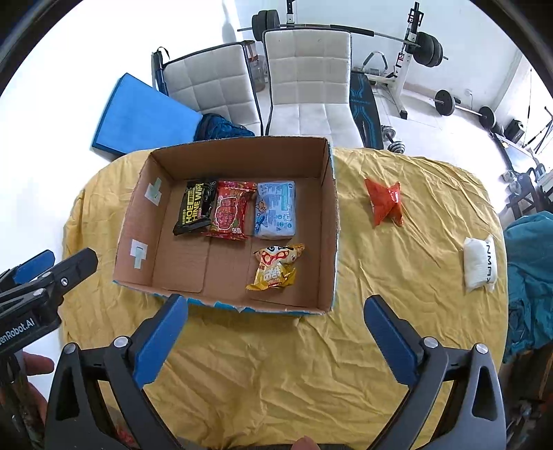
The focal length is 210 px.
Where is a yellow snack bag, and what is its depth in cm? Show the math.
Location: (275, 272)
Edges: (274, 245), (276, 287)
Size in the image = √((276 - 274)² + (287 - 245)²) = 42 px
Real size ≈ 6.7 cm
Depth = focal length · real size / size in the image = 210 · 6.7 / 42 = 33.5 cm
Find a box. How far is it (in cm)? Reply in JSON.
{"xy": [210, 271], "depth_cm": 36.4}
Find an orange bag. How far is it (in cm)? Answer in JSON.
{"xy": [384, 199], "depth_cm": 34.7}
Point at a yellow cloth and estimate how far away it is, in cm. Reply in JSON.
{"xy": [244, 378], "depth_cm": 30.2}
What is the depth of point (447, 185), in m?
0.373
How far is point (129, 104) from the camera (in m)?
0.496
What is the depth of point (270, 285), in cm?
30.6
